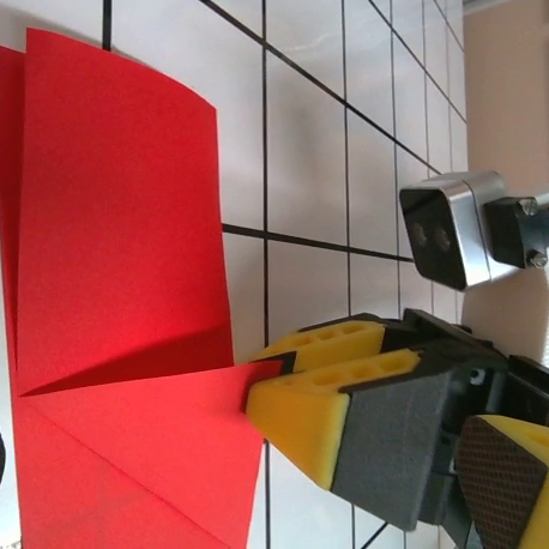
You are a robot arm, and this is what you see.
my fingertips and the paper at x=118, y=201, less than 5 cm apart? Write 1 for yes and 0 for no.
0
